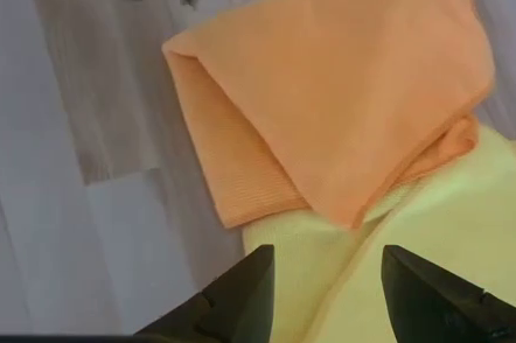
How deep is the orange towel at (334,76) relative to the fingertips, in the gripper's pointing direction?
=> Only counting the approach direction, the orange towel at (334,76) is forward of the fingertip plane by 17.9 centimetres.
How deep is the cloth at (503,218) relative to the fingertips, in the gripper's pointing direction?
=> Only counting the approach direction, the cloth at (503,218) is forward of the fingertip plane by 14.8 centimetres.
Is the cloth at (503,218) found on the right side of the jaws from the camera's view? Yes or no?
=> Yes
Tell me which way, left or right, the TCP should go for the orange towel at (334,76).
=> Measured against the claw, the orange towel at (334,76) lies right.
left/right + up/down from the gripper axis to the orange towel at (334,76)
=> Aligning the claw with the orange towel at (334,76) in the end effector's frame takes 1.7 centimetres right and 4.0 centimetres up.
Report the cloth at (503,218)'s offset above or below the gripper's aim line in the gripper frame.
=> For the arm to point straight at the cloth at (503,218), its up/down shift in gripper coordinates is 5.4 centimetres down.
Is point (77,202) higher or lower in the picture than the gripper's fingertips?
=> In the picture, point (77,202) appears higher than the gripper's fingertips.
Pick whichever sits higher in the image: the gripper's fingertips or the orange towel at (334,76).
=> In the image, the orange towel at (334,76) appears higher than the gripper's fingertips.
